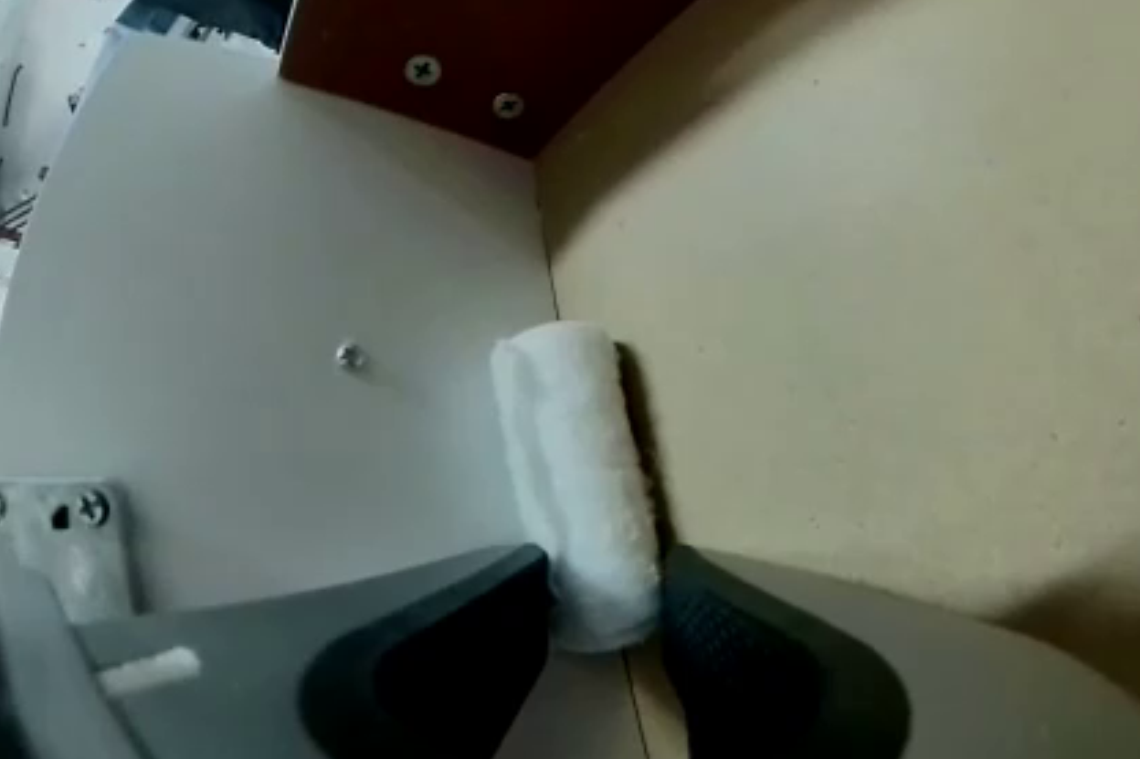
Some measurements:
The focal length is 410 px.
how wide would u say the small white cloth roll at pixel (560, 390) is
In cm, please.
3.3 cm
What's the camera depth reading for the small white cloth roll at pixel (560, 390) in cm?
10.5 cm
